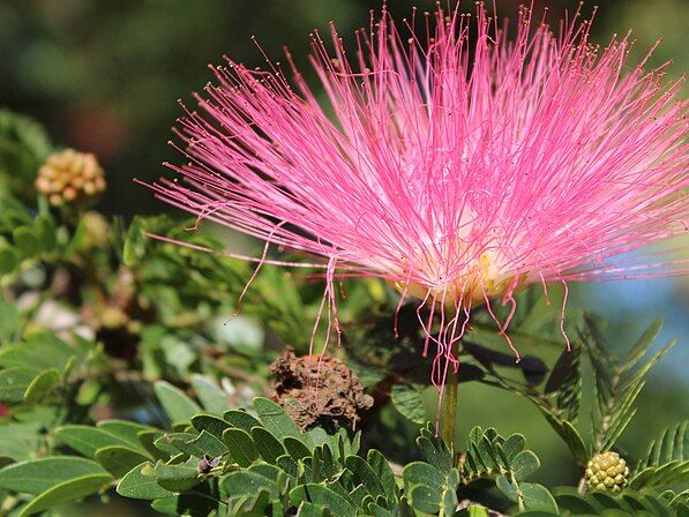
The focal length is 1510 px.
the flower stem located at (x=450, y=403) depth estimate - 16 centimeters
